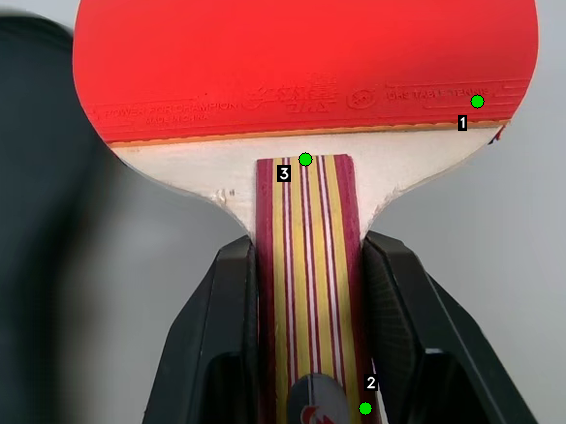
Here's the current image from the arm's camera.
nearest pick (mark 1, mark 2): mark 2
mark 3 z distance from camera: 0.099 m
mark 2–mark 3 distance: 0.058 m
